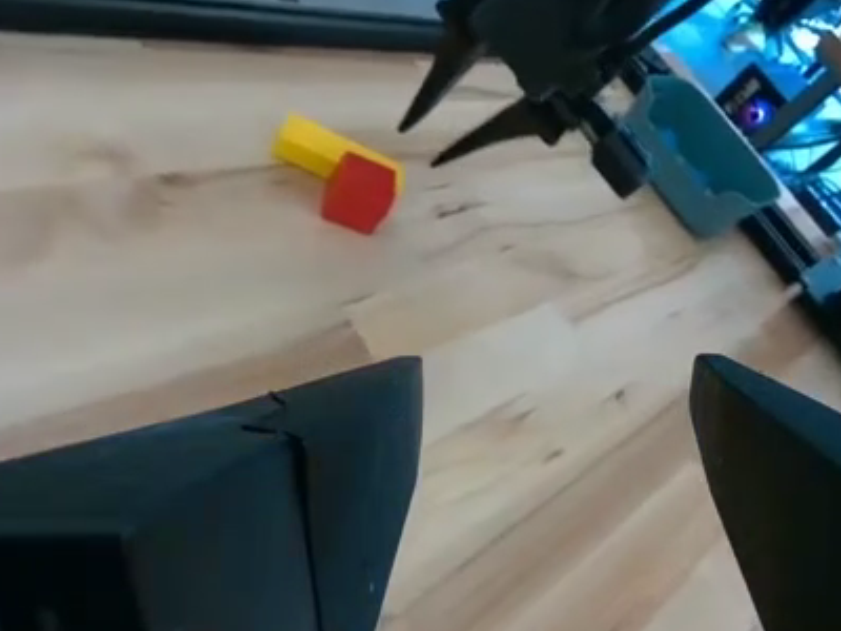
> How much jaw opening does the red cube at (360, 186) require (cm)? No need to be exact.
Roughly 4 centimeters.
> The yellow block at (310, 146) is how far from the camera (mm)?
Depth: 380 millimeters.
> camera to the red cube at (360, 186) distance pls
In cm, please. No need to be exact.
The camera is 37 centimeters from the red cube at (360, 186).
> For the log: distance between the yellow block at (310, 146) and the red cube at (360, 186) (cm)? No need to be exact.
Estimated: 4 centimeters.
